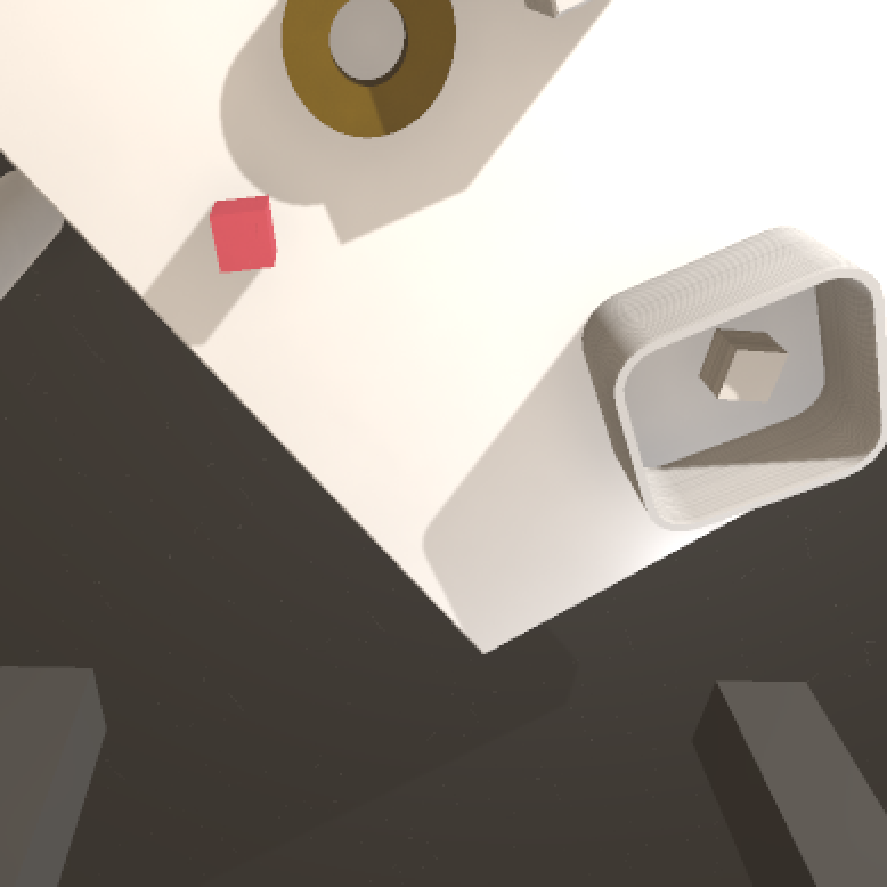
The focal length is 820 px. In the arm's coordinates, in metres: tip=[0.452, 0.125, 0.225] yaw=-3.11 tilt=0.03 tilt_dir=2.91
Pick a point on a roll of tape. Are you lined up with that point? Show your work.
Roll of tape: at (379, 94)
Spot straight below the gripper: (347, 180)
Gap right in the picture ≈ 0.012 m
Gap up in the picture ≈ 0.039 m
Picture right, in the arm's axes = (cos(yaw), sin(yaw)) = (cos(-3.11), sin(-3.11)) = (-1.000, -0.032)
Picture up, in the arm's axes = (-sin(yaw), cos(yaw)) = (0.032, -1.000)
Move = gap right * picture right + gap up * picture up = 0.012 * (-1.000, -0.032) + 0.039 * (0.032, -1.000) = (-0.011, -0.039) m
Target = tip + move = (0.452, 0.125) + (-0.011, -0.039) = (0.441, 0.086) m
Distance to move = sqrt((-0.011)^2 + (-0.039)^2) = 0.041 m
Lined up (within 0.02 m)? 0.041 >= 0.02, so no
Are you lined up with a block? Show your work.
Block: at (242, 233)
Spot straight below the gripper: (347, 180)
Gap right in the picture ≈ -0.048 m
Gap up in the picture ≈ -0.018 m
Picture right, in the arm's axes = (cos(yaw), sin(yaw)) = (cos(-3.11), sin(-3.11)) = (-1.000, -0.032)
Picture up, in the arm's axes = (-sin(yaw), cos(yaw)) = (0.032, -1.000)
Move = gap right * picture right + gap up * picture up = -0.048 * (-1.000, -0.032) + (-0.018) * (0.032, -1.000) = (0.047, 0.020) m
Target = tip + move = (0.452, 0.125) + (0.047, 0.020) = (0.499, 0.145) m
Distance to move = sqrt(0.047^2 + 0.020^2) = 0.051 m
Lined up (within 0.02 m)? 0.051 >= 0.02, so no
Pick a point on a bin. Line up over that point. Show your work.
Bin: at (733, 438)
Spot straight below the gripper: (347, 180)
Gap right in the picture ≈ 0.223 m
Gap up in the picture ≈ -0.134 m
Picture right, in the arm's axes = (cos(yaw), sin(yaw)) = (cos(-3.11), sin(-3.11)) = (-1.000, -0.032)
Picture up, in the arm's axes = (-sin(yaw), cos(yaw)) = (0.032, -1.000)
Move = gap right * picture right + gap up * picture up = 0.223 * (-1.000, -0.032) + (-0.134) * (0.032, -1.000) = (-0.227, 0.127) m
Target = tip + move = (0.452, 0.125) + (-0.227, 0.127) = (0.225, 0.252) m
Distance to move = sqrt((-0.227)^2 + 0.127^2) = 0.260 m
Already lined up (within 0.02 m)? 0.260 >= 0.02, so no
